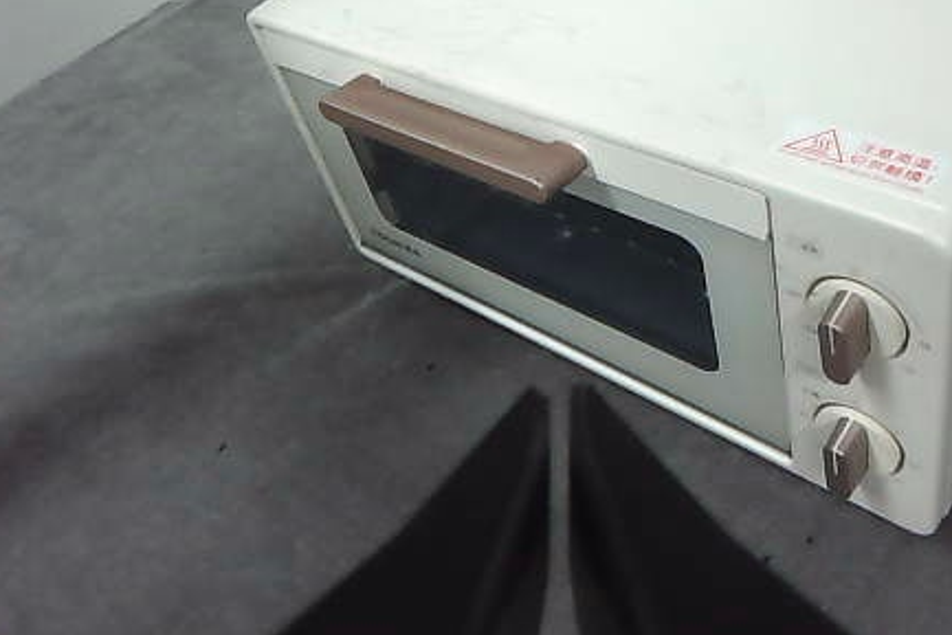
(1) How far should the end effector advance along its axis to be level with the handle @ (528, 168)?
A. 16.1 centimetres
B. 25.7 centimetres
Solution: B. 25.7 centimetres
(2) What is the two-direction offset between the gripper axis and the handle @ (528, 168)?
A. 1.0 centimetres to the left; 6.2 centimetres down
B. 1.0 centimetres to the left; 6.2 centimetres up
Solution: A. 1.0 centimetres to the left; 6.2 centimetres down
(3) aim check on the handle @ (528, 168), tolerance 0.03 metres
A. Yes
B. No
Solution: B. No
